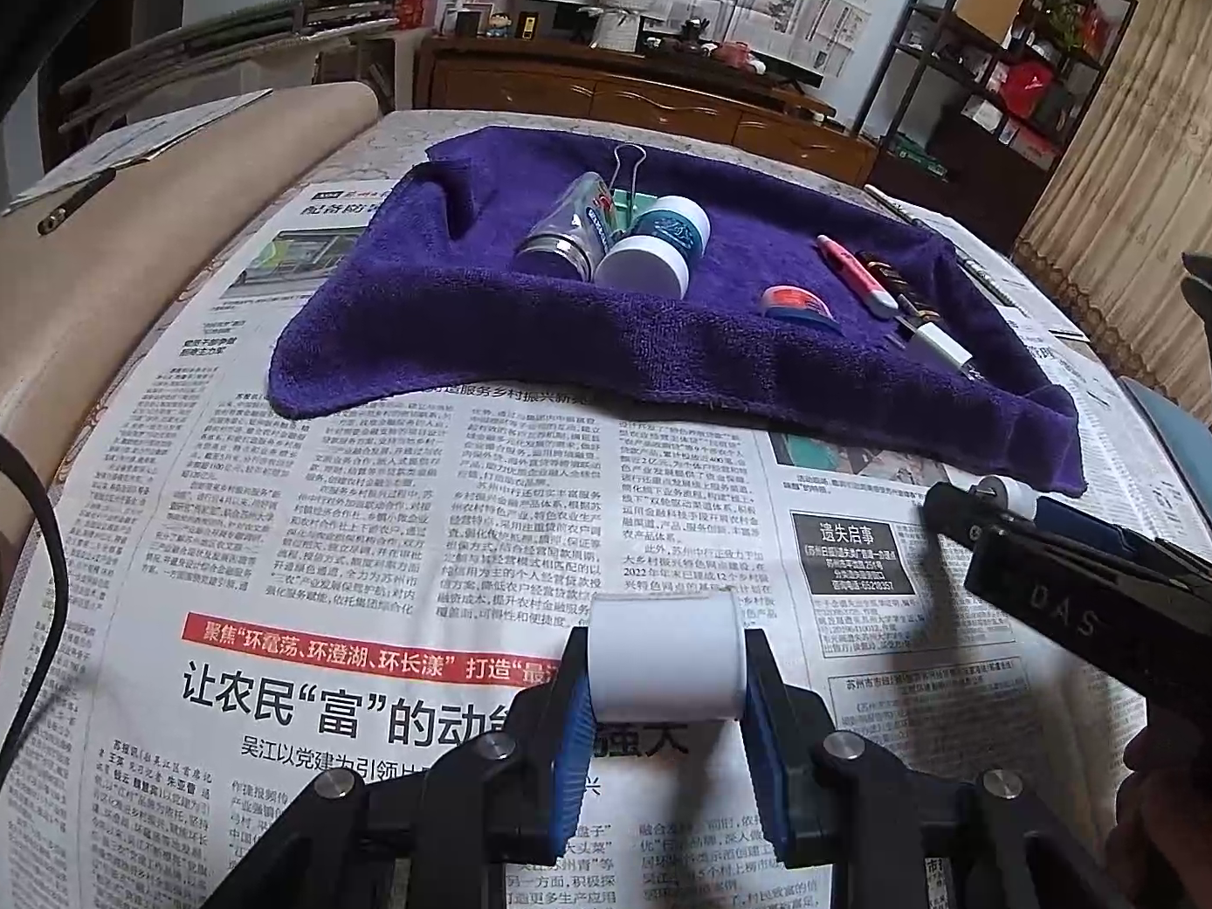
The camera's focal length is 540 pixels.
What's the white cylinder located at (663,656)'s width? Answer: 3.1 centimeters.
Give me the depth of the white cylinder located at (663,656). Answer: 10.3 centimeters.
Find the distance between the purple towel located at (424,305) and the pink highlighter located at (857,278). Answer: 24.2 centimeters.
